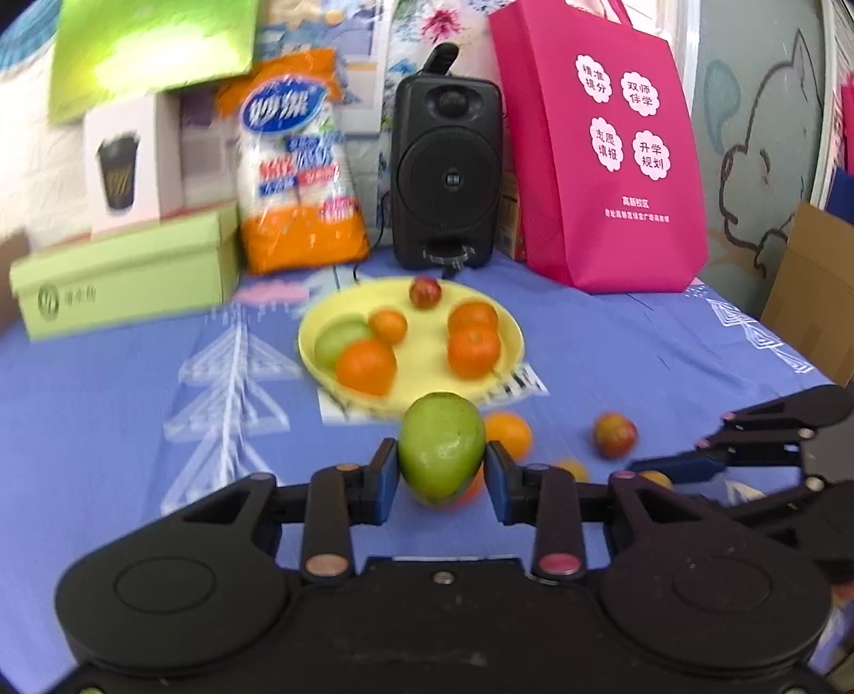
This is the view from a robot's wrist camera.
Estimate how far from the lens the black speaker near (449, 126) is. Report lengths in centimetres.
It's 37.9 cm away.
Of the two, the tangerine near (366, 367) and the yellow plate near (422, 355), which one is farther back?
The yellow plate lies farther out.
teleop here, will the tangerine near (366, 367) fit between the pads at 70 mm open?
yes
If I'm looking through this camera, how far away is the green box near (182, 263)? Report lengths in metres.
I'd say 0.317 m.
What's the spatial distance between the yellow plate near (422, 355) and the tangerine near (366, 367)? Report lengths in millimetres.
Just about 74 mm.
